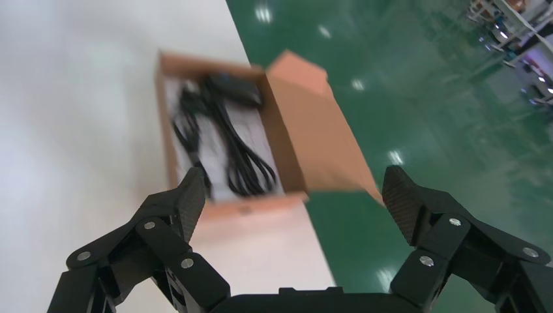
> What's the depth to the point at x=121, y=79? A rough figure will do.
39 centimetres
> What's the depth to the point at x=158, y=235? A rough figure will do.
9 centimetres
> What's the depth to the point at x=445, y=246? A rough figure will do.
8 centimetres
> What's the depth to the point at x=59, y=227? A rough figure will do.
28 centimetres
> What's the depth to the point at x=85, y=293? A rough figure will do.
7 centimetres
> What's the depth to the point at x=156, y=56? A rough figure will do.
45 centimetres
